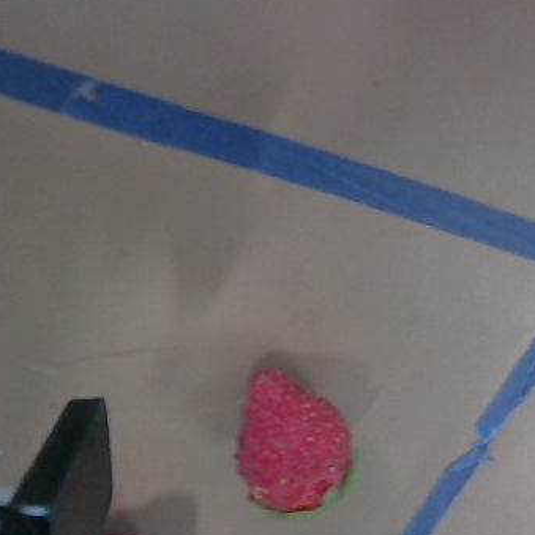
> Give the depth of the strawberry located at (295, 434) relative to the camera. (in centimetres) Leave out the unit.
18.2
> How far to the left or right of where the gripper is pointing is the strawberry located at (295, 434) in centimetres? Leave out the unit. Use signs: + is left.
+0.7
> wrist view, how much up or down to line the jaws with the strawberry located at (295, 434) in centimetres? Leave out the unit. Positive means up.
-1.4
